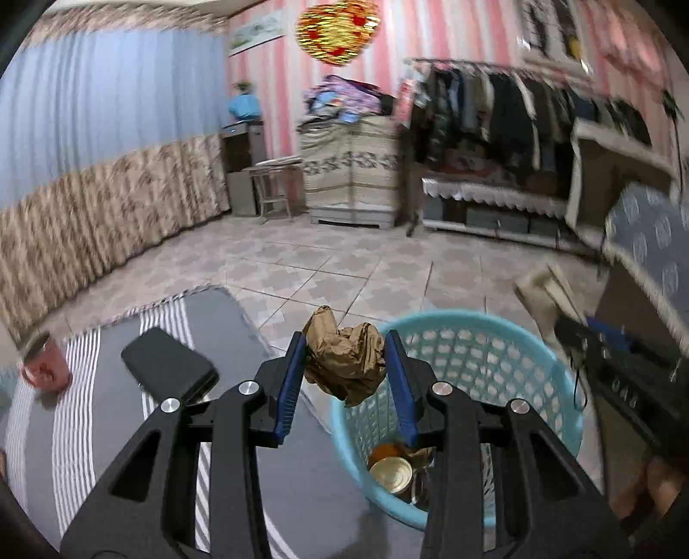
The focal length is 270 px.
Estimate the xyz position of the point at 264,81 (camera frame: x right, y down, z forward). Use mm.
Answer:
(-842, -2018, 2161)

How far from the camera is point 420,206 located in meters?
2.027

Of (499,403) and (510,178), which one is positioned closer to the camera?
(499,403)

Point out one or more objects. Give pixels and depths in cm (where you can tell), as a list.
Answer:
- tin can [391, 473]: 27.6 cm
- crumpled brown paper wad [345, 359]: 10.5 cm
- grey striped mat [86, 430]
- pink mug [43, 366]
- black case [168, 366]: 24.0 cm
- light blue basket [495, 340]: 27.7 cm

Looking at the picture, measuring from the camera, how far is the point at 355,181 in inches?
74.17

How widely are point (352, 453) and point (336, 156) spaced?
1.955m

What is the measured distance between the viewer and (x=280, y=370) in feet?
0.281

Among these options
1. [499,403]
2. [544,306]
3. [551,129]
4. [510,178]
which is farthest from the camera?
[510,178]

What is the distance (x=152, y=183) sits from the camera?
74.39 inches

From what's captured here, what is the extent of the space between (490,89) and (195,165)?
2.675 m

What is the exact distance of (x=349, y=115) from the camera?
1.620m

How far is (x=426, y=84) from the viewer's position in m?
1.374

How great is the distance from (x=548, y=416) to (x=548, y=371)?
0.166ft

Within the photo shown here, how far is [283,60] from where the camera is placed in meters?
1.979

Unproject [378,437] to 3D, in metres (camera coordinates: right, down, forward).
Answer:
(0.052, 0.249, 0.345)

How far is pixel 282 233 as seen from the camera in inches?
81.57

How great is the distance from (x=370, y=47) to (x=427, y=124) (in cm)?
96.0

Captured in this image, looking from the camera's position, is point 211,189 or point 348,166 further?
point 211,189
